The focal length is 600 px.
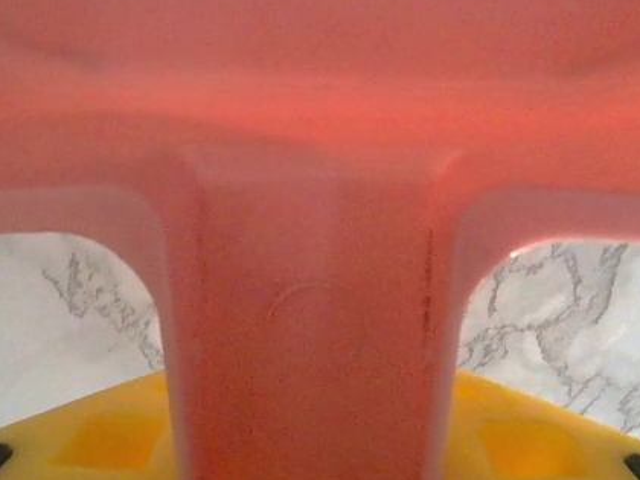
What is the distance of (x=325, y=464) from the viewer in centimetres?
6.3

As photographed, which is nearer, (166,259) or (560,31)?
(166,259)

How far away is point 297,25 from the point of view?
78 millimetres

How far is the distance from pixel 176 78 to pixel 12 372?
0.309 ft

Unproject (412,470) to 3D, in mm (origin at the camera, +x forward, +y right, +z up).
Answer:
(63, 9, -24)

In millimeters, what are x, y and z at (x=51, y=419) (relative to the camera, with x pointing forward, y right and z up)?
(70, -31, -21)

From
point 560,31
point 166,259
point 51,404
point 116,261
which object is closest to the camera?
point 166,259

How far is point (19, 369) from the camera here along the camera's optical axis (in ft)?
0.45

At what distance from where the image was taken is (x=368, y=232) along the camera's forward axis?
54 millimetres

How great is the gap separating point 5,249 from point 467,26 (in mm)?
94

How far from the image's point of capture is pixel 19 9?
0.252ft

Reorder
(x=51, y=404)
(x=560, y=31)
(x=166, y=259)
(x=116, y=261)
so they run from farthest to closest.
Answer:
1. (x=51, y=404)
2. (x=116, y=261)
3. (x=560, y=31)
4. (x=166, y=259)

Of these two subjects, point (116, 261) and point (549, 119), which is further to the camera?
point (116, 261)

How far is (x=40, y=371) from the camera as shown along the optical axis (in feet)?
0.45

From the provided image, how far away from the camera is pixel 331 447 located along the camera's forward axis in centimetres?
6.2

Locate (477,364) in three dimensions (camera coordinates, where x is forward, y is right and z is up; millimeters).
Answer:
(138, 36, -28)

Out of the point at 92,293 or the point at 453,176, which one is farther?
the point at 92,293

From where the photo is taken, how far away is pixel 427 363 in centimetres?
5.8

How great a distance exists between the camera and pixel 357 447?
62 millimetres

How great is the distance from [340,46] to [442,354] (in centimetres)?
4.3

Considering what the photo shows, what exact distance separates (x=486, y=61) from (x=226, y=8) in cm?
3.6

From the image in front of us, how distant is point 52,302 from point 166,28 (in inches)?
2.80
